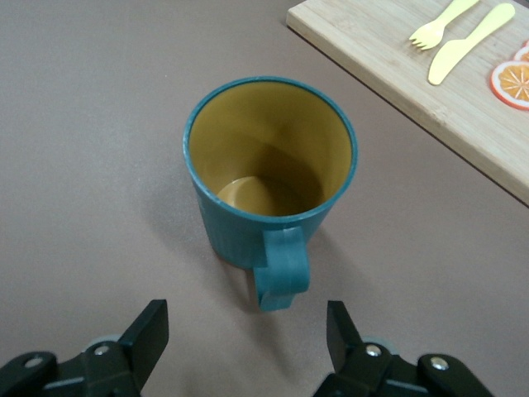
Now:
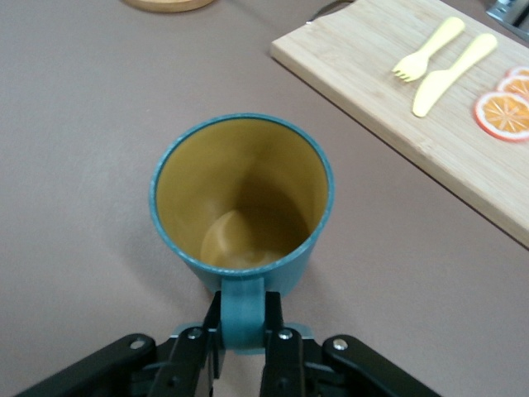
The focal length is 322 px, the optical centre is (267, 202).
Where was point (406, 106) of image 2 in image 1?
[421, 74]
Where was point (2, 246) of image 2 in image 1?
[30, 200]
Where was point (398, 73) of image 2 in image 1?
[415, 41]
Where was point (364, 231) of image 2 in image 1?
[378, 193]
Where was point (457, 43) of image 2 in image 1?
[474, 12]
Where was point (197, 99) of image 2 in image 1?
[213, 65]
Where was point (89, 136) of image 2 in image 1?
[109, 99]
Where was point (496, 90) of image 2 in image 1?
[513, 59]
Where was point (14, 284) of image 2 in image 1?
[43, 235]
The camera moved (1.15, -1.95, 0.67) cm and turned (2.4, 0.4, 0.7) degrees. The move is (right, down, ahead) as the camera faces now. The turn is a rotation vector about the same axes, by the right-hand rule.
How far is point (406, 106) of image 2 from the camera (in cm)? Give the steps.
Same point in image 1: (421, 74)
Lens distortion: small
Without the rotation = (421, 74) rotated by (-2.4, -0.4, -0.7) degrees = (414, 88)
Disparity in y = 88 - 106 = -18 px
Pixels from centre = 88 - 202 = -114 px
Depth = (focal length * move down - pixels from centre * move ahead) / disparity = (322 * (-1.95) - (-114) * 0.67) / (-18) = (-627.9 - (-76.38)) / (-18) = -551.52 / (-18) = 30.6 cm
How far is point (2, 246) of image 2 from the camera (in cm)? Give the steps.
Same point in image 1: (30, 200)
Lens distortion: small
Without the rotation = (30, 200) rotated by (-2.4, -0.4, -0.7) degrees = (26, 216)
Disparity in y = 216 - 246 = -30 px
Pixels from centre = 216 - 202 = 14 px
Depth = (focal length * move down - pixels from centre * move ahead) / disparity = (322 * (-1.95) - 14 * 0.67) / (-30) = (-627.9 - 9.38) / (-30) = -637.28 / (-30) = 21.2 cm
